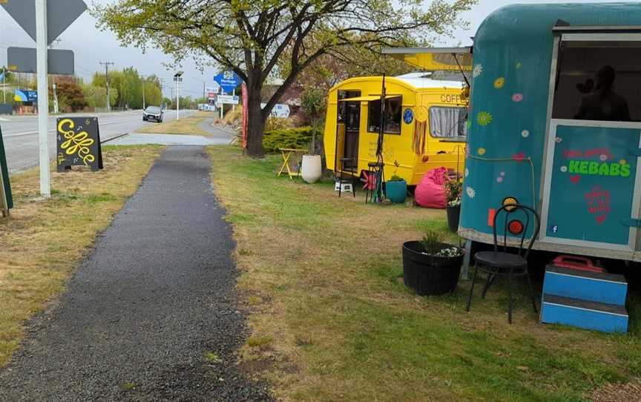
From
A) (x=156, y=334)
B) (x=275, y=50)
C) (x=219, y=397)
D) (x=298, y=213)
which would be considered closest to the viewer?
(x=219, y=397)

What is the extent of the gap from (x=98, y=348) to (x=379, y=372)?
6.43 feet

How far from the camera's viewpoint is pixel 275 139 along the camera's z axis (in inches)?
882

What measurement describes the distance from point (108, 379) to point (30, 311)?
4.81 feet

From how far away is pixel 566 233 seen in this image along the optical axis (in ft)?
16.5

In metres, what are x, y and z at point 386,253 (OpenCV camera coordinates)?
(0.85, 0.67, 7.14)

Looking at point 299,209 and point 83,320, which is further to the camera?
point 299,209

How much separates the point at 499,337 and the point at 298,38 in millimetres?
15581

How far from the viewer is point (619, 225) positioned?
191 inches

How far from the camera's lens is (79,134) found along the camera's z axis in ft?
42.0

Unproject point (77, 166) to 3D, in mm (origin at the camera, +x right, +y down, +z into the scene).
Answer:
(-5860, -832, 13352)

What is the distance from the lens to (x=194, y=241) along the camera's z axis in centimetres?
707

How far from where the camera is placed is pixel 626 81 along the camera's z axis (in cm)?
570

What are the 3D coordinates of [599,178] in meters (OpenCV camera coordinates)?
(2.44, -0.20, 4.84)

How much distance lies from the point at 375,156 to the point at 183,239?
250 inches

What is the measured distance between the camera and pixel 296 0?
1617 centimetres

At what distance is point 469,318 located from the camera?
4848 millimetres

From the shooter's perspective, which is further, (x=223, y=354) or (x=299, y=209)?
(x=299, y=209)

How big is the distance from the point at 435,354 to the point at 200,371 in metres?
1.65

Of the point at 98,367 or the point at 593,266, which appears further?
the point at 593,266

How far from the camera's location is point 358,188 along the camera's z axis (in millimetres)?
13992

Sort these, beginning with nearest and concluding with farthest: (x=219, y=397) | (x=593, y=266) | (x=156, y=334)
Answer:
1. (x=219, y=397)
2. (x=156, y=334)
3. (x=593, y=266)

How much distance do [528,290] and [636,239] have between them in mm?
1214
